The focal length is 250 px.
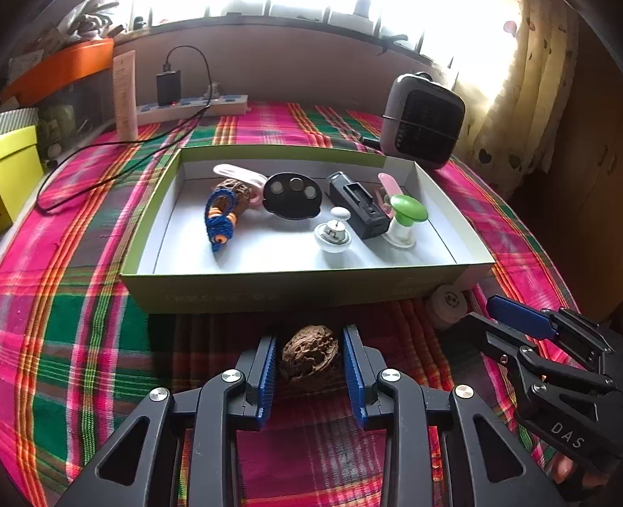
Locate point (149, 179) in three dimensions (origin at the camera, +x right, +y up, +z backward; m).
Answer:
(-0.167, 0.080, -0.207)

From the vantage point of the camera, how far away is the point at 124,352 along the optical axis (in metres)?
0.10

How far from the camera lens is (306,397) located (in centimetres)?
10.6

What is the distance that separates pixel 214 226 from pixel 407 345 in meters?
0.14

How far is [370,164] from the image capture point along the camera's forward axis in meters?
0.24

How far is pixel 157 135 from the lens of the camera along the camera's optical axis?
291 millimetres

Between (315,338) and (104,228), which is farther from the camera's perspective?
(104,228)

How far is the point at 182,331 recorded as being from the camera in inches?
4.61

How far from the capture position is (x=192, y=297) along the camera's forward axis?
0.361 ft

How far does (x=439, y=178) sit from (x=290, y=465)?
382 mm

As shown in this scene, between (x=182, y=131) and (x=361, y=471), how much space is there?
42.1 cm

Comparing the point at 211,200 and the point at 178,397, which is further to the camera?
the point at 211,200

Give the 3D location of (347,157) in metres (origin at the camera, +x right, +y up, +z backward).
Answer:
(0.036, 0.094, -0.228)

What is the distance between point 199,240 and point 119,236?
7.5 cm

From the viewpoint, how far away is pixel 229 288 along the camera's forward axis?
4.33 inches

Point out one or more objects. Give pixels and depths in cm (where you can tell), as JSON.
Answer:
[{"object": "loose walnut", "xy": [310, 357], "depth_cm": 9.5}, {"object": "blue-corded walnut charm", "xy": [226, 205]}, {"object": "green-topped white stand", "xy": [406, 217], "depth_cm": 17.2}, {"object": "white power strip", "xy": [190, 108], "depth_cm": 33.7}, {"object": "shallow green-and-white box", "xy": [293, 291], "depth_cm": 12.1}, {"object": "black round disc", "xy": [293, 196], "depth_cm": 18.6}]

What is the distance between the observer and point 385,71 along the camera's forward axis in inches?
19.59
